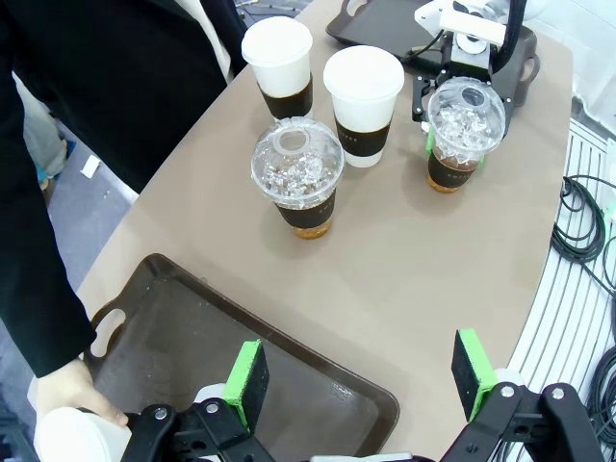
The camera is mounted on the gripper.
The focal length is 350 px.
Input: For the surface at 63,335 and the surface at 431,76, whose distance to the camera is larger?
Output: the surface at 431,76
Input: For the surface at 92,371 and the surface at 554,252, whose distance to the camera is larger?
Output: the surface at 554,252
Input: For the surface at 528,301 and the surface at 101,136, whose distance to the camera is larger?
Output: the surface at 101,136
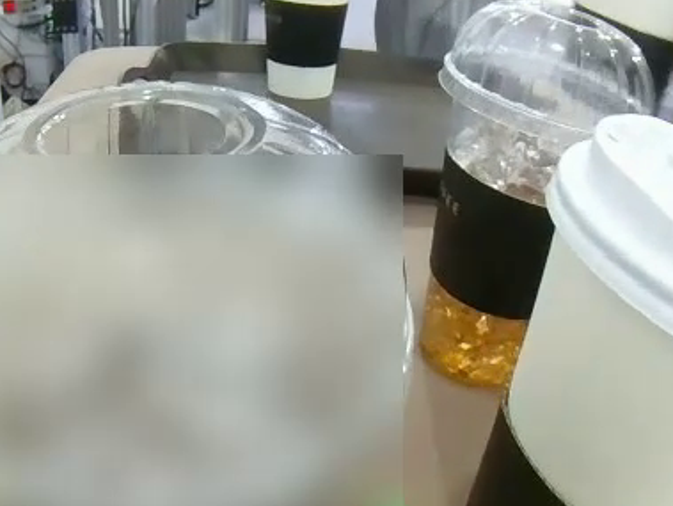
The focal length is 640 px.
Input: For the surface at 638,164 and the surface at 460,173, whose distance to the camera is larger?
Output: the surface at 460,173
Input: For the surface at 517,379 and the surface at 258,403, whose distance to the camera is larger?
Output: the surface at 517,379
Input: For the surface at 121,235 and the surface at 656,253, whose distance to the camera is larger?
Output: the surface at 656,253
